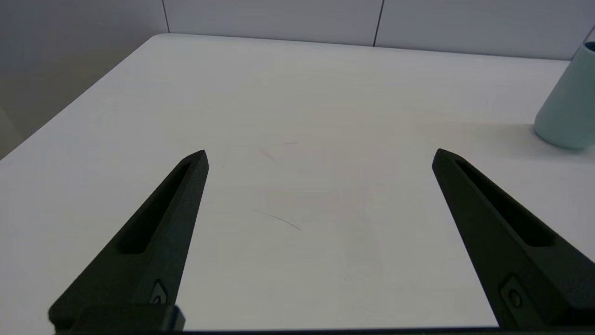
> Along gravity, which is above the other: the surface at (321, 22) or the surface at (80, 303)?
The surface at (80, 303)
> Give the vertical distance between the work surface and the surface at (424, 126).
Approx. 0.0 cm
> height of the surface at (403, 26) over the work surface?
Approx. 4.0 cm
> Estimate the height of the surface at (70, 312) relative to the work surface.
Approx. 13.1 cm
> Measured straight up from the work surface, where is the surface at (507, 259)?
Approx. 12.8 cm
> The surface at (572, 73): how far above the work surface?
Approx. 8.0 cm
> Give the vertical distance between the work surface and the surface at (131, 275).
Approx. 13.0 cm
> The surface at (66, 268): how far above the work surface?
Approx. 0.0 cm
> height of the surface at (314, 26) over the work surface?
Approx. 2.9 cm
